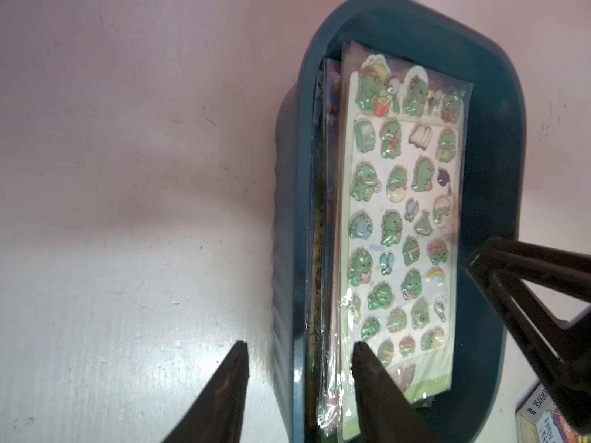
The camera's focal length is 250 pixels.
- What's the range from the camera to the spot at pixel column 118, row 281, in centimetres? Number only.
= 12.9
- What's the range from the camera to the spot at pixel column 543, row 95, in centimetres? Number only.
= 28.0
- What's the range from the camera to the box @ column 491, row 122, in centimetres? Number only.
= 16.9
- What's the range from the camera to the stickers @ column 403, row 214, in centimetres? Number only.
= 15.8
